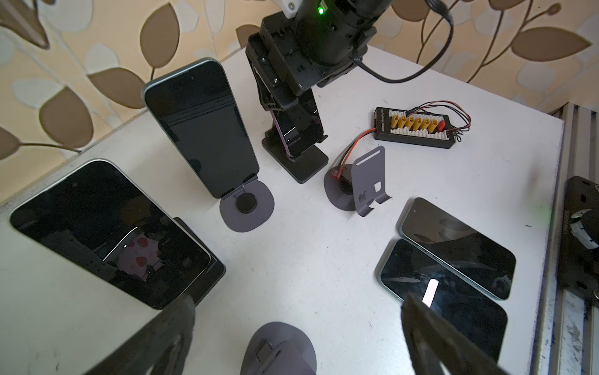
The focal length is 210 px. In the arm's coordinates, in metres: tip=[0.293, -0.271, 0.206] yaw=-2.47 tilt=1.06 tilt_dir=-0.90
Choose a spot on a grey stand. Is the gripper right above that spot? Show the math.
Grey stand: pixel (278, 351)
Going straight down, the gripper lands at: (298, 327)
Error right in the image: about -0.014 m
Error up in the image: about -0.018 m
Image right, in the arm's axes = (cos(yaw), sin(yaw)) = (cos(-2.47), sin(-2.47)) = (-0.783, -0.622)
Image up, in the arm's axes = (-sin(yaw), cos(yaw)) = (0.622, -0.783)
Move = error right * image right + error up * image up = -0.014 * (-0.783, -0.622) + (-0.018) * (0.622, -0.783) = (0.000, 0.023) m
Goal = tip + move = (0.293, -0.271) + (0.000, 0.023) = (0.293, -0.248) m
Distance to move = sqrt(0.000^2 + 0.023^2) = 0.023 m
Lined up (within 0.02 m)? 0.023 >= 0.02, so no
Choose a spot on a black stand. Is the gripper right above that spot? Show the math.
Black stand: pixel (308, 167)
Going straight down, the gripper lands at: (298, 327)
Error right in the image: about 0.019 m
Error up in the image: about 0.216 m
Image right, in the arm's axes = (cos(yaw), sin(yaw)) = (cos(-2.47), sin(-2.47)) = (-0.783, -0.622)
Image up, in the arm's axes = (-sin(yaw), cos(yaw)) = (0.622, -0.783)
Move = error right * image right + error up * image up = 0.019 * (-0.783, -0.622) + 0.216 * (0.622, -0.783) = (0.119, -0.181) m
Goal = tip + move = (0.293, -0.271) + (0.119, -0.181) = (0.412, -0.452) m
Distance to move = sqrt(0.119^2 + (-0.181)^2) = 0.217 m
Lined up (within 0.02 m)? 0.217 >= 0.02, so no
